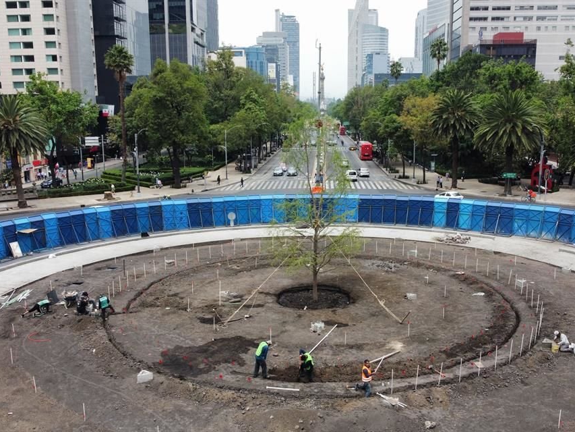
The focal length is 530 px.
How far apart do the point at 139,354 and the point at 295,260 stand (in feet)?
30.8

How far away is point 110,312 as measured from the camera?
28014 mm

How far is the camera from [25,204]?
61096 mm

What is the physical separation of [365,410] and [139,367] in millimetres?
9551

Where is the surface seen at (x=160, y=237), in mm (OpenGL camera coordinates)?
(-10984, -1901, -45978)

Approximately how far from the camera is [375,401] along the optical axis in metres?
19.0

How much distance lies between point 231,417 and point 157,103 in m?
60.3

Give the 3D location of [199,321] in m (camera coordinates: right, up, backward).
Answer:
(-4.47, -5.38, -27.00)

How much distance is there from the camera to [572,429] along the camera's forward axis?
55.8 ft

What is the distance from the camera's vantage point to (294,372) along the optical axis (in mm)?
21577

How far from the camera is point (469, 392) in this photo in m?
19.5

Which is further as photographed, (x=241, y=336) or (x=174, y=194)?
(x=174, y=194)

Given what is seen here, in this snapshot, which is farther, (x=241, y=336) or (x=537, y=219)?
(x=537, y=219)

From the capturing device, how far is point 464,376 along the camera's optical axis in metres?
20.6

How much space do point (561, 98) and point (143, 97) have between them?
57846 mm

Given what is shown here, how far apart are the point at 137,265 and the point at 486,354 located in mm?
24618

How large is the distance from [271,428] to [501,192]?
59.2m

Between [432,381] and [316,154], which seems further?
[316,154]

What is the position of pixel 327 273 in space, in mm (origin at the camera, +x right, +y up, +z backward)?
(2709, -3810, -35198)

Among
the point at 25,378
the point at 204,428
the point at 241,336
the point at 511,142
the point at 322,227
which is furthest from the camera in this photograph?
the point at 511,142

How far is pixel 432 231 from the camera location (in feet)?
155

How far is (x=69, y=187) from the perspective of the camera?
7079cm

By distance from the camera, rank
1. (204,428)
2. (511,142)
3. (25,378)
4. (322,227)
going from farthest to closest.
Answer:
(511,142), (322,227), (25,378), (204,428)
